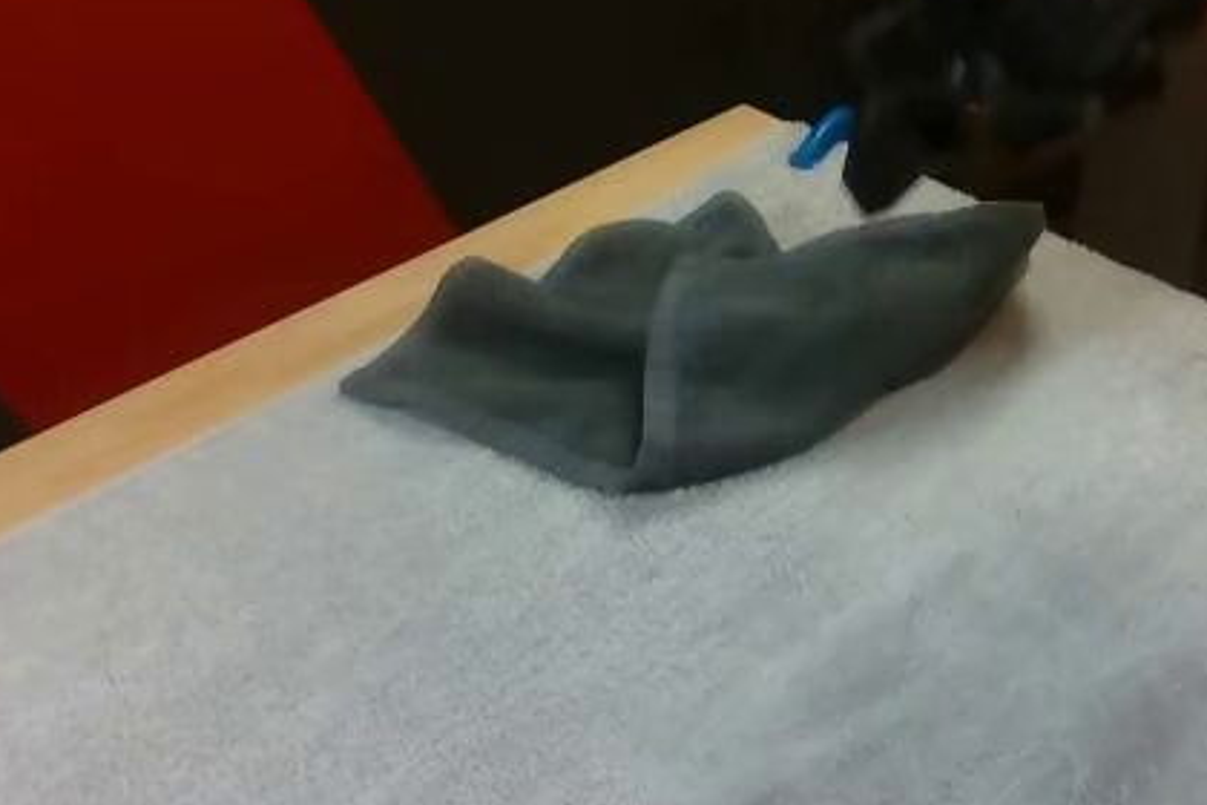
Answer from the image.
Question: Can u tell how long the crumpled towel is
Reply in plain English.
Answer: Best guess, 9 inches.

